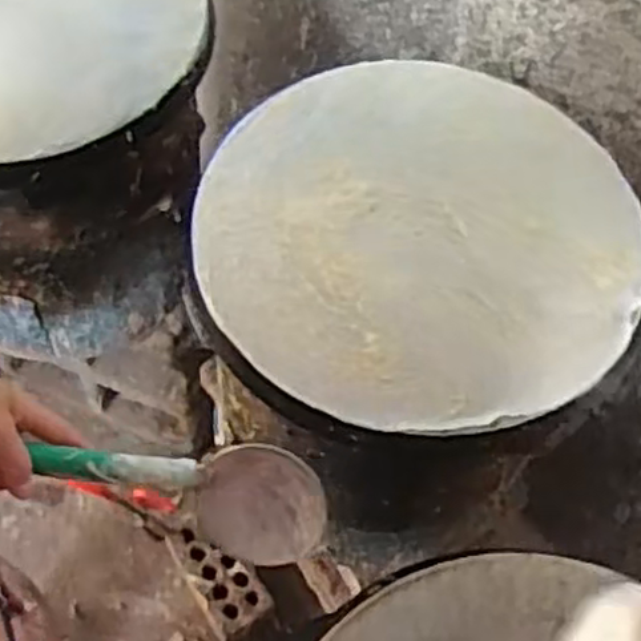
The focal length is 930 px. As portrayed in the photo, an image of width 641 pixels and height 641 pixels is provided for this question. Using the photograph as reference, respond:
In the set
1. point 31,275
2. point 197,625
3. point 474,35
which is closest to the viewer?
point 31,275

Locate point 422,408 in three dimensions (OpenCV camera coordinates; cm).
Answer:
(7.8, 6.8, 72.0)

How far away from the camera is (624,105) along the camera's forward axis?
1007mm

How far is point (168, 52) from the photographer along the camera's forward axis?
0.917m

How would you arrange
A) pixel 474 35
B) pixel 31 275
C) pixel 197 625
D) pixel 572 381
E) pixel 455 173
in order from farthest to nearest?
pixel 197 625
pixel 474 35
pixel 31 275
pixel 455 173
pixel 572 381

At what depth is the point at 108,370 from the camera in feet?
4.577

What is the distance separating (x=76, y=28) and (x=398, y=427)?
1.726 feet

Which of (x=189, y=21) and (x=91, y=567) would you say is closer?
(x=189, y=21)

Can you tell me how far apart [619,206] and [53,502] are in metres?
1.089

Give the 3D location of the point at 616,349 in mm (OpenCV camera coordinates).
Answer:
(238, 23, 756)

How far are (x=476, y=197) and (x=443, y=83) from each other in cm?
14.1

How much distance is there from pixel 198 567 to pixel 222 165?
0.780 meters

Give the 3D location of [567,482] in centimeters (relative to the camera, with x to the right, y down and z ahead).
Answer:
(37.6, 24.6, 143.8)

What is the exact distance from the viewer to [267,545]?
2.201 ft

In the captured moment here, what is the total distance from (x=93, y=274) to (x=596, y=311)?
548mm

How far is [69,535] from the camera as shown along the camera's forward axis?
1542 millimetres

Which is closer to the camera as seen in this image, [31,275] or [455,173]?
[455,173]

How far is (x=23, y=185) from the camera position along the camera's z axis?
0.842 m

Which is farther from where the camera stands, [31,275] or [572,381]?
[31,275]

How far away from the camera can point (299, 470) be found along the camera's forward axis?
0.674 meters

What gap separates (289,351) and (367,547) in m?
0.373

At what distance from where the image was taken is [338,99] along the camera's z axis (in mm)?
874

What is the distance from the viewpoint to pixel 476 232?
0.796 metres
